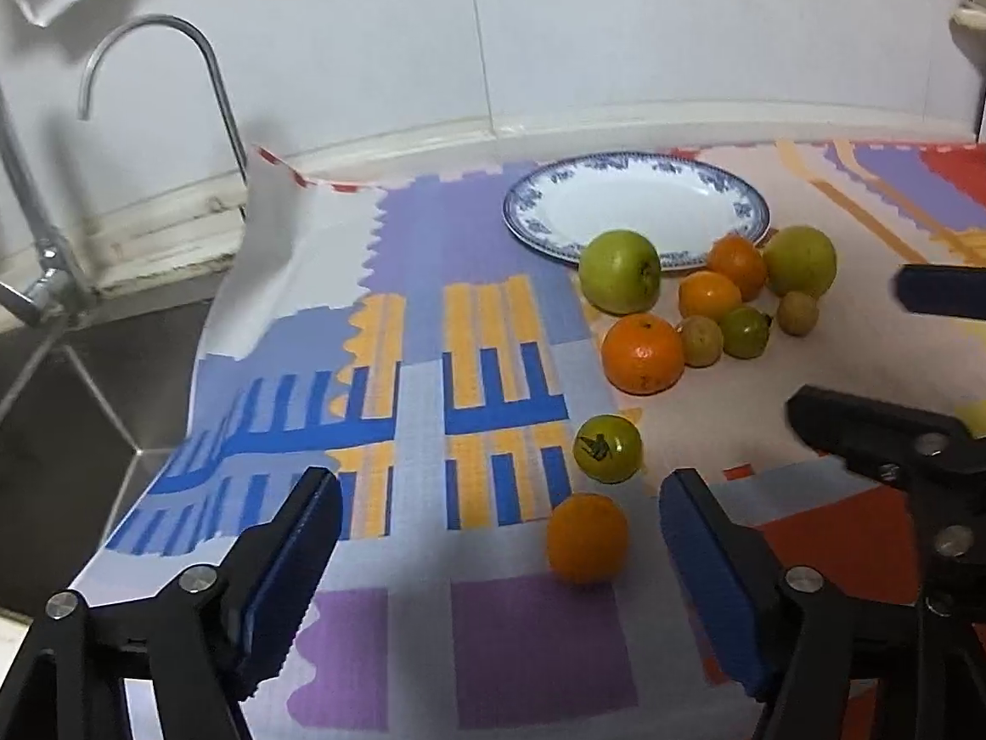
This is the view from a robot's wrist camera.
I'm about to grab the round orange fruit @ 640,349. How wide is it? -> 1.6 inches.
Which of the yellow-green fruit @ 801,254 and the patterned cloth is at the greater distance from the camera? -> The yellow-green fruit.
how far between the patterned cloth @ 456,706 and the yellow-green fruit @ 801,254 -> 11.7 inches.
The plate — depth? -> 16.4 inches.
How far is the round orange fruit @ 640,349 from me, looking through this camera? -> 9.6 inches.
